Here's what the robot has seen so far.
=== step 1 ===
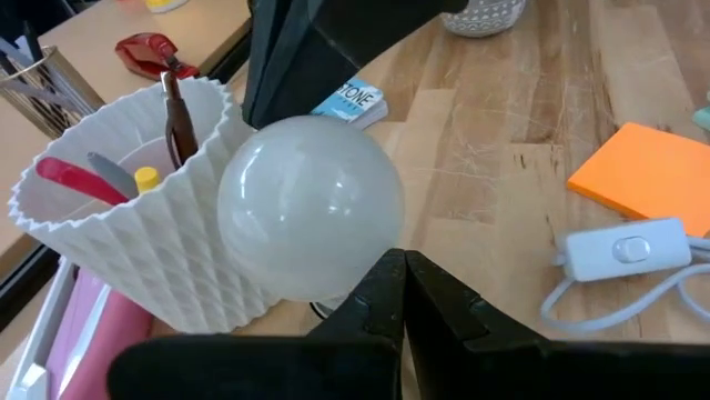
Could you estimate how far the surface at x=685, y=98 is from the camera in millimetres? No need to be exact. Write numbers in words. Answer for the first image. two hundred seventy millimetres
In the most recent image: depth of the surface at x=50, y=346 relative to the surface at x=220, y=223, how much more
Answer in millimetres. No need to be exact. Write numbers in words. one hundred seven millimetres
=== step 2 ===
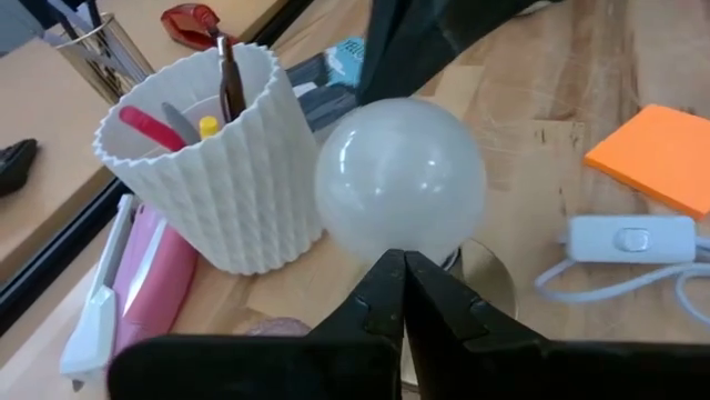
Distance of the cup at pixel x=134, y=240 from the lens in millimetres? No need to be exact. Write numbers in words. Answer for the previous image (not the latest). one hundred fifty-five millimetres
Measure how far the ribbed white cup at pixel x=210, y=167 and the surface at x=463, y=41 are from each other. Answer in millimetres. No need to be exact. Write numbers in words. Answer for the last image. one hundred thirty-one millimetres
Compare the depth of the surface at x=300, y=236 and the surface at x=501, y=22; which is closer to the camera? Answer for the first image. the surface at x=300, y=236
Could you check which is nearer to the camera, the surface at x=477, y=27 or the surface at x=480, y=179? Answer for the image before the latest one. the surface at x=480, y=179
